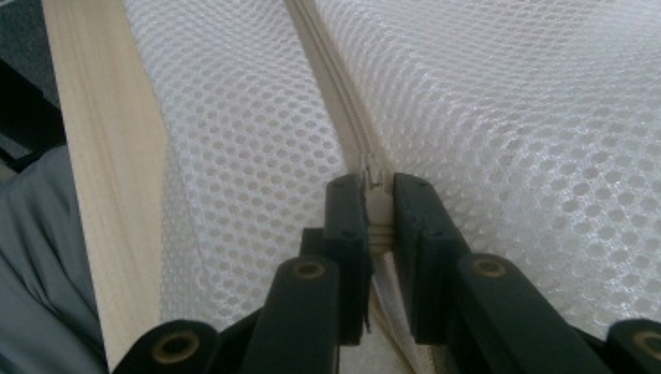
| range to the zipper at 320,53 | 0.124 metres |
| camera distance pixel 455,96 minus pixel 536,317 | 0.068 metres |
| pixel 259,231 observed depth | 0.100 metres |
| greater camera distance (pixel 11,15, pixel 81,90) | pixel 11,15 |
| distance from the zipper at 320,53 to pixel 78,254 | 0.174 metres |
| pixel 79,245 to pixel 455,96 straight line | 0.202 metres |
